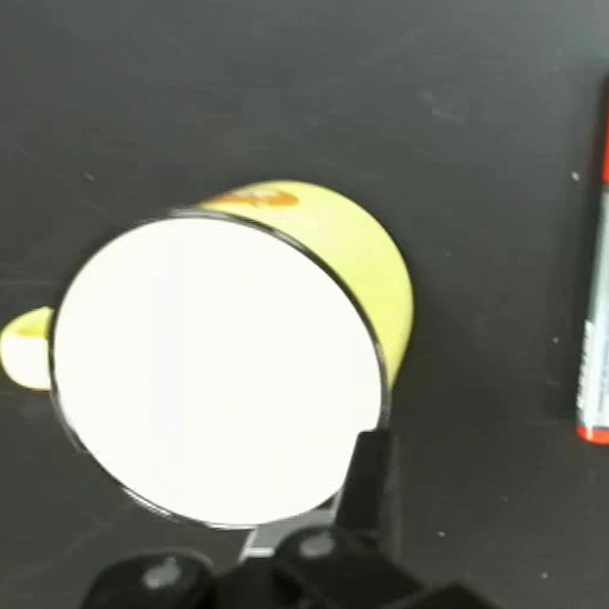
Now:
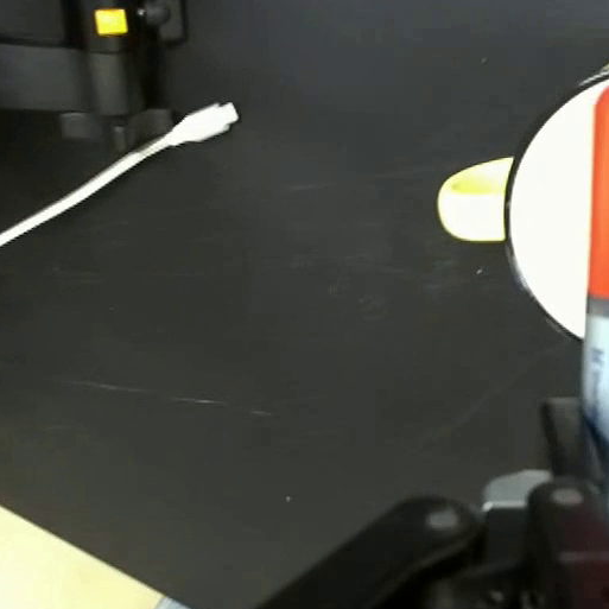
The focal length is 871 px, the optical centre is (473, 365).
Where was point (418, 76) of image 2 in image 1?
[15, 185]
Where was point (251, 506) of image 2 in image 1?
out of view
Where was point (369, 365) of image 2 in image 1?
out of view
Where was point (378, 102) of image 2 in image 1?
out of view
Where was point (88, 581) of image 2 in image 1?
out of view
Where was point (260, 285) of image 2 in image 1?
out of view
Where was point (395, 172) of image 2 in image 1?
out of view
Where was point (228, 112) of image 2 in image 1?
out of view
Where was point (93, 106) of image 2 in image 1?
out of view
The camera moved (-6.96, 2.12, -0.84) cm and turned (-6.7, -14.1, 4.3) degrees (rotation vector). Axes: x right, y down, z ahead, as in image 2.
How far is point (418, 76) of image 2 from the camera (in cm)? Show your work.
In image 1: (15, 185)
Lens distortion: small
Without the rotation = (15, 185) rotated by (6.7, 14.1, -4.3) degrees = (239, 123)
Shift in x = 239 - 418 = -179 px
Pixels from centre = 239 - 473 = -234 px
Depth = (focal length * move right - pixels from centre * move ahead) / shift = (871 * (-6.96) - (-234) * (-0.84)) / (-179) = (-6062.16 - 196.56) / (-179) = -6258.72 / (-179) = 35.0 cm
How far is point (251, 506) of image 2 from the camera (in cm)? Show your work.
In image 1: out of view, so can't triangulate
Depth ~ 50.6 cm
